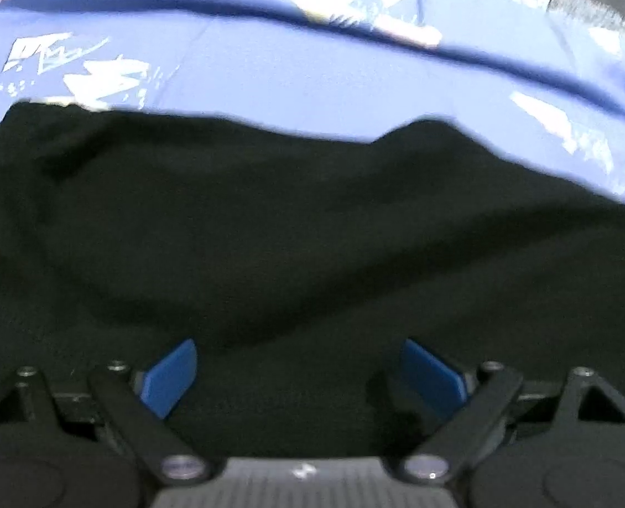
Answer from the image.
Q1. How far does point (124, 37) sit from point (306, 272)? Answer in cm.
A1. About 34.6 cm, straight-line.

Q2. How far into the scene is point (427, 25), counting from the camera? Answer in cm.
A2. Somewhere near 44.4 cm.

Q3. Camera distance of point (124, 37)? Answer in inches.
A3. Its depth is about 13.9 in.

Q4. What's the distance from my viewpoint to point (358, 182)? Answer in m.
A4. It's 0.231 m away.

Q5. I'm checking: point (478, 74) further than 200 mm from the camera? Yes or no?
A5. yes

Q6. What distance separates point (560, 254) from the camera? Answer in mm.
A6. Depth: 227 mm.

